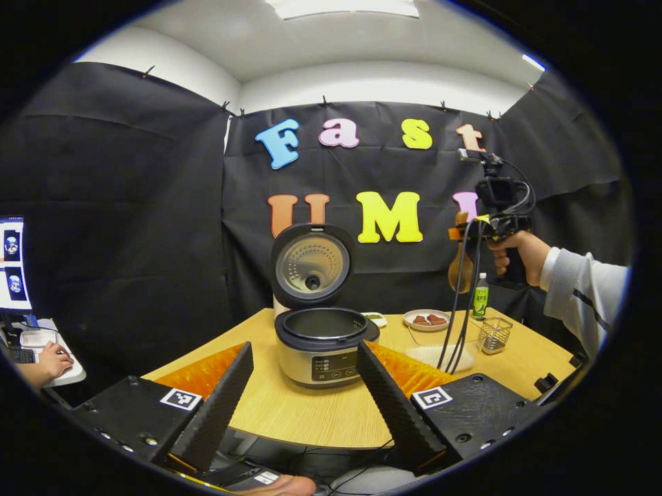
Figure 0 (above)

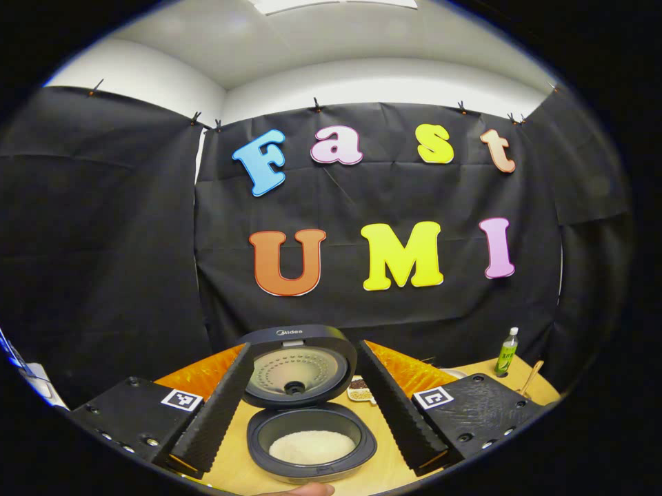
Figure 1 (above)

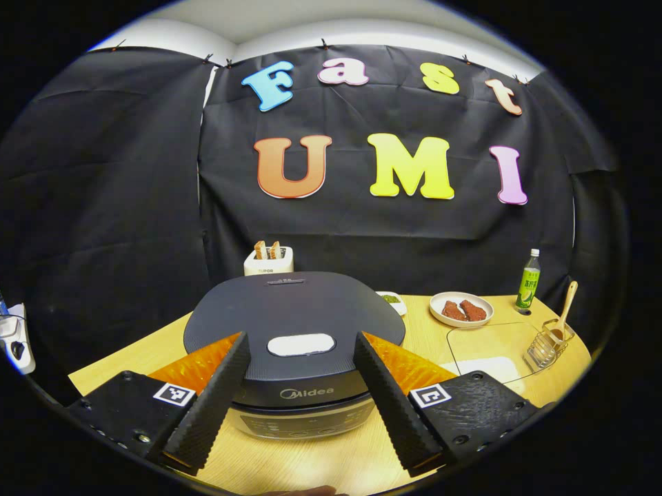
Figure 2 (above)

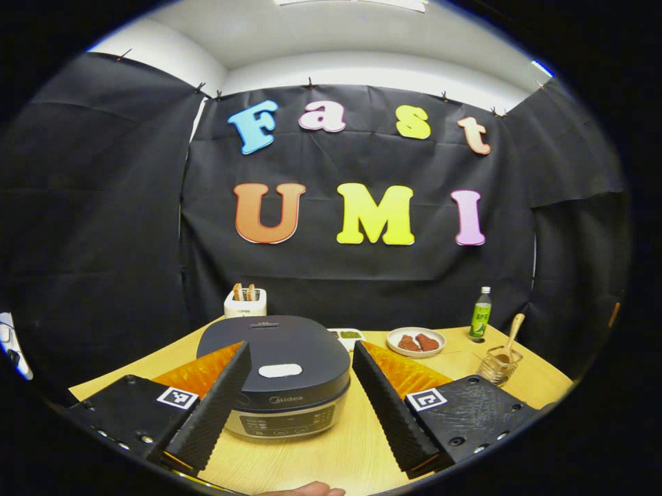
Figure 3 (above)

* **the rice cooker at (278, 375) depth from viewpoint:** 19cm.
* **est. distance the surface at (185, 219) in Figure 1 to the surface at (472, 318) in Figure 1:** 134cm.
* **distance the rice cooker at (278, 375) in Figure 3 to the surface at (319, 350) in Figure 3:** 8cm.
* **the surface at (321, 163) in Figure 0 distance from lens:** 107cm.
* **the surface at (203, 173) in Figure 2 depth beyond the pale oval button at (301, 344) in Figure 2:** 64cm.
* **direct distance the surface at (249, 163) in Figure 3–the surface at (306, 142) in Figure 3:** 28cm.
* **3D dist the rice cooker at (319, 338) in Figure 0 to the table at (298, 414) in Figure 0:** 18cm.
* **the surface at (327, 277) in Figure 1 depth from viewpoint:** 82cm.
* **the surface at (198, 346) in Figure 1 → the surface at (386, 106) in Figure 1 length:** 158cm.
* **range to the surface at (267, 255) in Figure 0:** 106cm.
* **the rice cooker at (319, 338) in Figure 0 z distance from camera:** 39cm.
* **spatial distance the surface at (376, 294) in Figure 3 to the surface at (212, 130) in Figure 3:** 120cm.
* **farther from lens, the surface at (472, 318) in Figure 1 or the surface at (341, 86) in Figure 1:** The surface at (341, 86) in Figure 1.
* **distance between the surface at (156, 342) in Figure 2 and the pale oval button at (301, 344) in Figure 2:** 41cm.
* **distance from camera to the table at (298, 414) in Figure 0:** 29cm.
